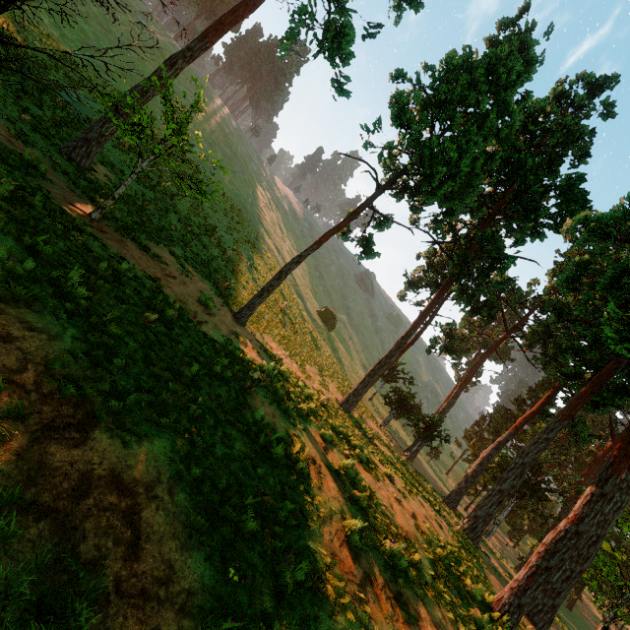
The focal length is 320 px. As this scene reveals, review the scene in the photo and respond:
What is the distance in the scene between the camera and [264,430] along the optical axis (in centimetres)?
720

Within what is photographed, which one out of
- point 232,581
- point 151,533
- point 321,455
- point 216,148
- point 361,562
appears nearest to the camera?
point 151,533

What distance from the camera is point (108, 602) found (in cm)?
292

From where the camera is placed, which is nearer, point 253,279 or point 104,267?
point 104,267

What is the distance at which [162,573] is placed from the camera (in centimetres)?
346

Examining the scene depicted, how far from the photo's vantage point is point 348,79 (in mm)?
16109

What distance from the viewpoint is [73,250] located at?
23.5 feet

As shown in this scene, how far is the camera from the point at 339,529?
673 centimetres

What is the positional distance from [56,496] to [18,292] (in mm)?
3091

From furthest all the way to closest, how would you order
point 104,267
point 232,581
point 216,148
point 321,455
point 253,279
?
point 216,148, point 253,279, point 321,455, point 104,267, point 232,581

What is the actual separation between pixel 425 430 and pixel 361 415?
6480 mm

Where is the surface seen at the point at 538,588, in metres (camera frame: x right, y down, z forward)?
(6.85, 8.36, 9.64)

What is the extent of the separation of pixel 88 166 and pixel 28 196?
8.36 metres

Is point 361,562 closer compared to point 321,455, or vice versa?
point 361,562

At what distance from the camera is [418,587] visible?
23.9 feet

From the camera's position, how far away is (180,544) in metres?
3.84

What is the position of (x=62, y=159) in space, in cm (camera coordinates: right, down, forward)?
(-1003, -616, 1252)

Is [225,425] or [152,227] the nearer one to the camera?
[225,425]

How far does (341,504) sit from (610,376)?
71.8 ft

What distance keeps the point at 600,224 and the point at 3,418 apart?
17904 millimetres

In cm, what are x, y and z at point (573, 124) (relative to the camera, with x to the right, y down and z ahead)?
(1820, -1342, 2219)

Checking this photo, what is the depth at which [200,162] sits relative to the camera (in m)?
35.9

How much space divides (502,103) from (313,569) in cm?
2324
